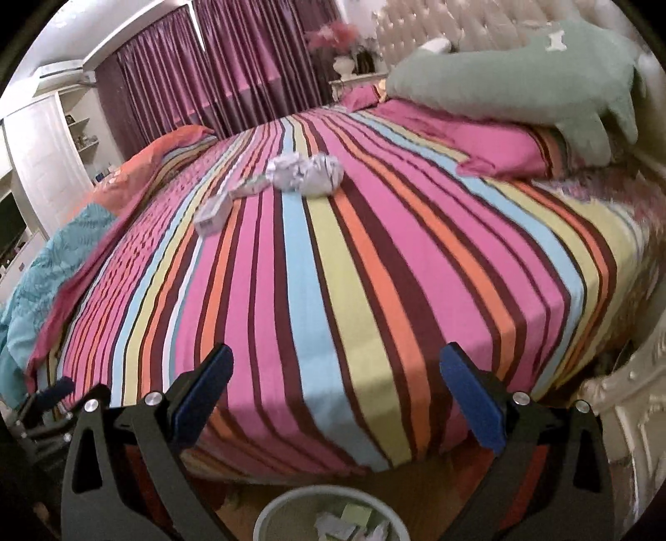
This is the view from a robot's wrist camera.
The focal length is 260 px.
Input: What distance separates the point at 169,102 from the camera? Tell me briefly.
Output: 1.950 m, roughly.
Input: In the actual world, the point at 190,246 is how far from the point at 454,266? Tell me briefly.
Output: Around 0.389 m, point to point.
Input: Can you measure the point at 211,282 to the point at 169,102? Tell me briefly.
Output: Straight line: 3.130 m.
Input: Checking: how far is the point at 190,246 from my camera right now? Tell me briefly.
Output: Looks like 0.374 m.
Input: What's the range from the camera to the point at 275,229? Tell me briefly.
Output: Estimated at 0.334 m.
